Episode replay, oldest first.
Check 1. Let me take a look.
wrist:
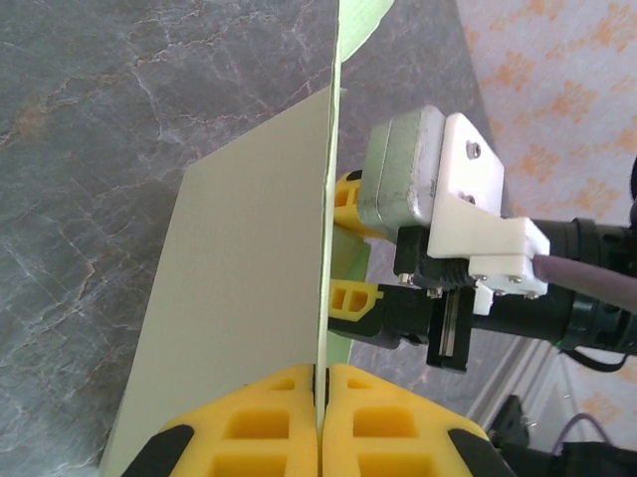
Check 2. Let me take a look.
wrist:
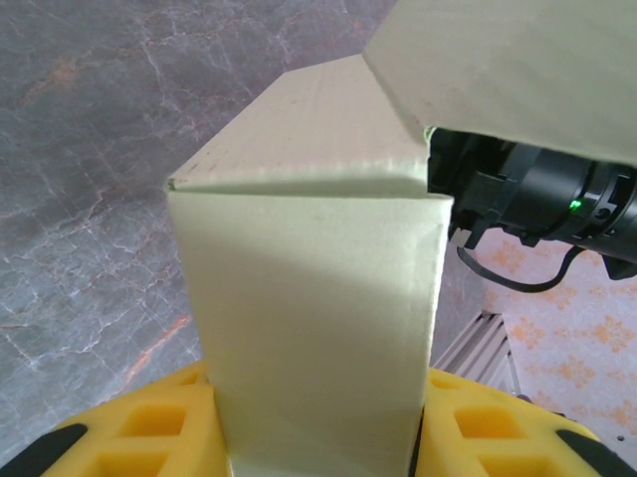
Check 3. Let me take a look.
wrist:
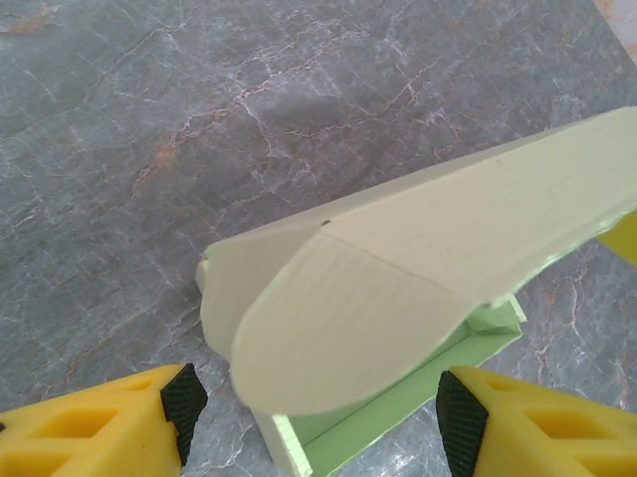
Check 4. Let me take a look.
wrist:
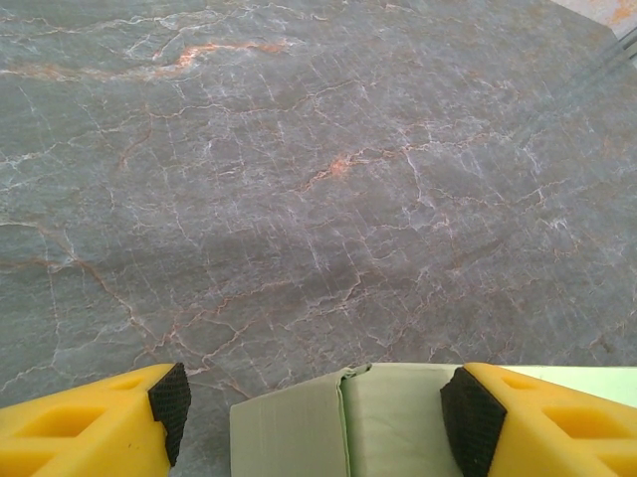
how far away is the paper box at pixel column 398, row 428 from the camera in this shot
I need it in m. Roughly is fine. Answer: 0.09 m
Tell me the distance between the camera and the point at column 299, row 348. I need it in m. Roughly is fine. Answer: 0.19 m
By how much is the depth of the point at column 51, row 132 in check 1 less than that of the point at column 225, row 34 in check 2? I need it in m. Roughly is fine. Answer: 0.14 m
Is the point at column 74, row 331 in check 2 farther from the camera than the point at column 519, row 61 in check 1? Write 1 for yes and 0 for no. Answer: 0
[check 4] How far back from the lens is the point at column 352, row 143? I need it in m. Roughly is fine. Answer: 0.26 m
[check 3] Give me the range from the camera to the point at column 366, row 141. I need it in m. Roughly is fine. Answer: 0.27 m
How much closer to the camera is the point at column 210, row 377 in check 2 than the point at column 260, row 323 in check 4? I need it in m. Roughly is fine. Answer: 0.12 m
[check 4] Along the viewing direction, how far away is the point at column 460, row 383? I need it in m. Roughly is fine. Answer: 0.08 m
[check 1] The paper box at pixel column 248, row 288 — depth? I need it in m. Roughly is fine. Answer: 0.14 m
